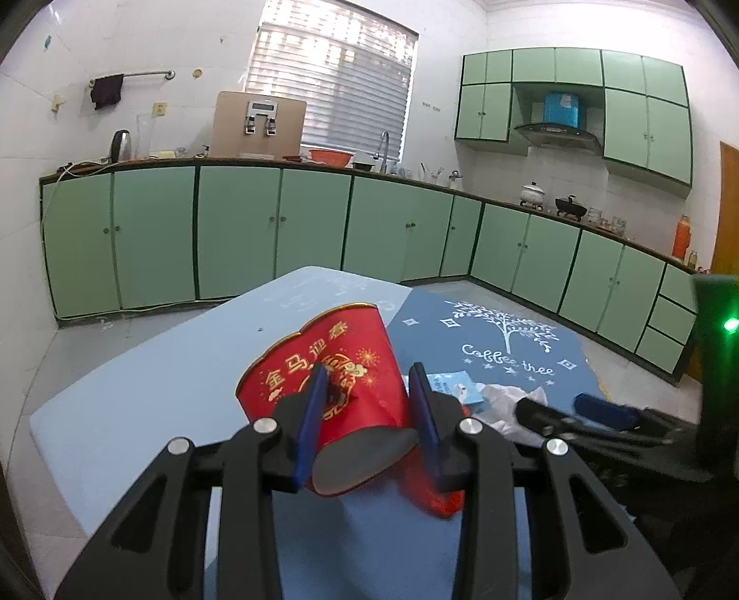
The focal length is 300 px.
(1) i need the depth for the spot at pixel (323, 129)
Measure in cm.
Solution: Roughly 190.7 centimetres.
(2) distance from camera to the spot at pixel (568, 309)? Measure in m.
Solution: Roughly 1.890 metres from the viewpoint.
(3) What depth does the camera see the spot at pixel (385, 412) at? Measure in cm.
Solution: About 9.9 centimetres.
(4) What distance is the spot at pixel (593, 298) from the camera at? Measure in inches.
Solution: The spot at pixel (593, 298) sits about 67.2 inches away.
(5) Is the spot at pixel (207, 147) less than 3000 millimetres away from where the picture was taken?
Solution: yes
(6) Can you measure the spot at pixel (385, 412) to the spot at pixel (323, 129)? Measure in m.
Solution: Approximately 2.259 metres.
